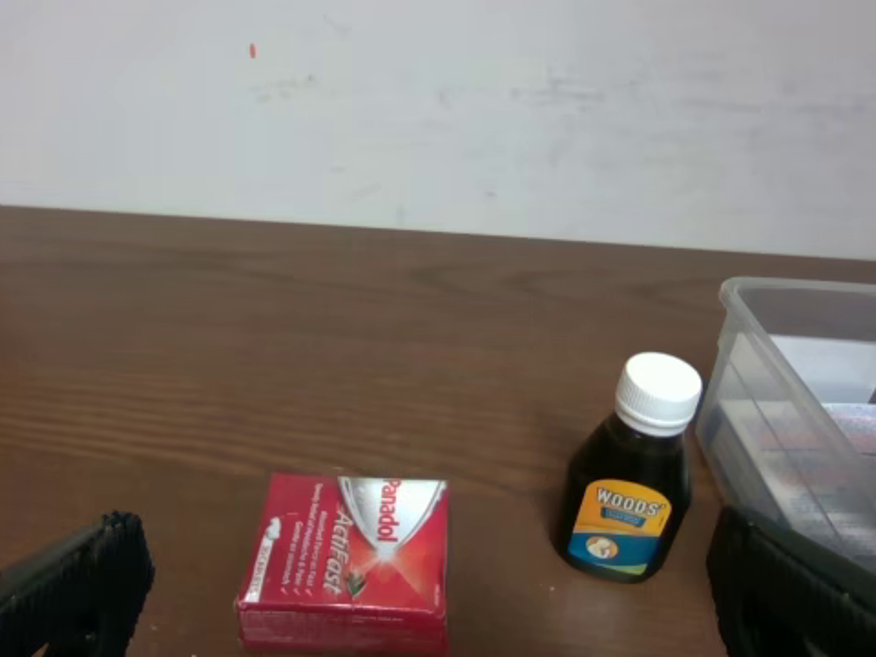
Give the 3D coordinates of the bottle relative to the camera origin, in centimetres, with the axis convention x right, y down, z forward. (8.8, 6.3, 24.6)
